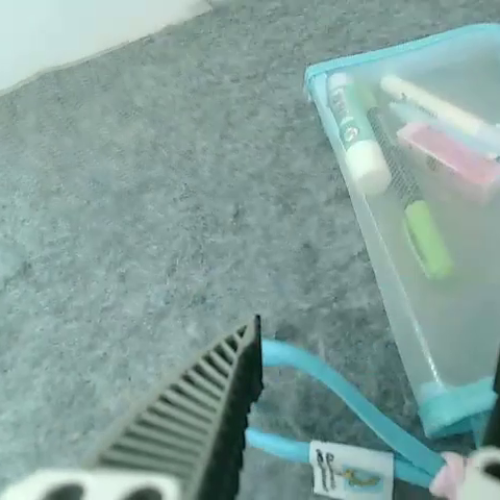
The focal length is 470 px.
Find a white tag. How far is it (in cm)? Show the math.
Position in the image: (350, 473)
Opposite edges: (314, 469), (393, 475)
Apparent span = √((393 − 314)² + (475 − 469)²) = 79 px
Actual span ≈ 3.0 cm
Distance = focal length × actual span ÷ apparent span = 470 × 3.0 ÷ 79 = 17.8 cm
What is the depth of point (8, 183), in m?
0.325
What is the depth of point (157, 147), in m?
0.311
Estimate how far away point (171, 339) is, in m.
0.230
